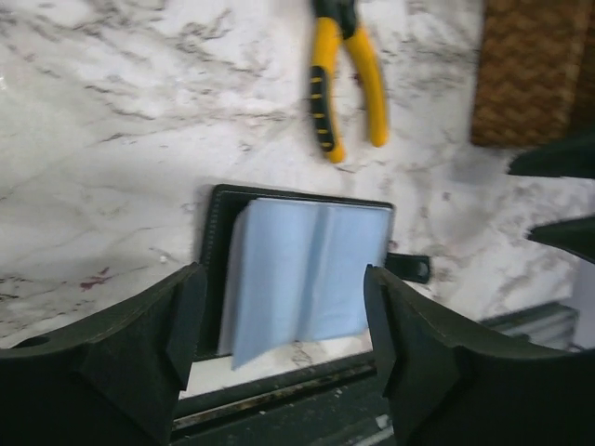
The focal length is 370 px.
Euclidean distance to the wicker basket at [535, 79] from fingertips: 28 centimeters.
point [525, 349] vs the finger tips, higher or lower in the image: Lower.
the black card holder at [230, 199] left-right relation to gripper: Left.
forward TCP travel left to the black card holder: 6 centimeters.
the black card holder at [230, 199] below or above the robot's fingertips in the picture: Above.
